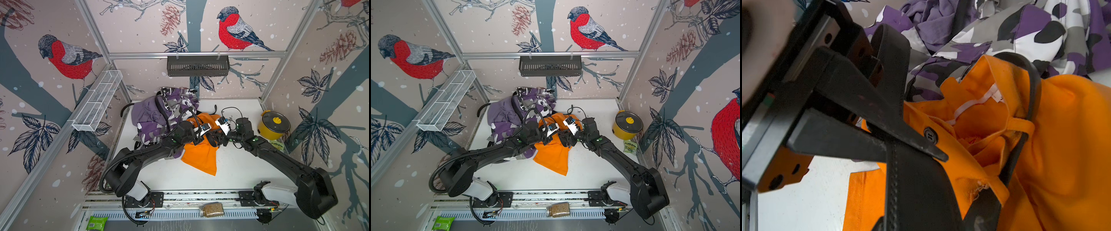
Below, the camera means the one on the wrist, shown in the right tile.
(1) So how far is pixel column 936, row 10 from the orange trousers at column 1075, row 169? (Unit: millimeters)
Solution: About 398 mm
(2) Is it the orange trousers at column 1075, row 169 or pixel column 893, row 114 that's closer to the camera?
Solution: Pixel column 893, row 114
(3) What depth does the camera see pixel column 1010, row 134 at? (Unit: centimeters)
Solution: About 18.0 cm
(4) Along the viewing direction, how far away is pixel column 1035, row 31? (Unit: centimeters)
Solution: About 28.8 cm
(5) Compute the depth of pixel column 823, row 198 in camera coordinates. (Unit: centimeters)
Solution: About 32.2 cm
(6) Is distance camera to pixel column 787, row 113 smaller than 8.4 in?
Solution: Yes
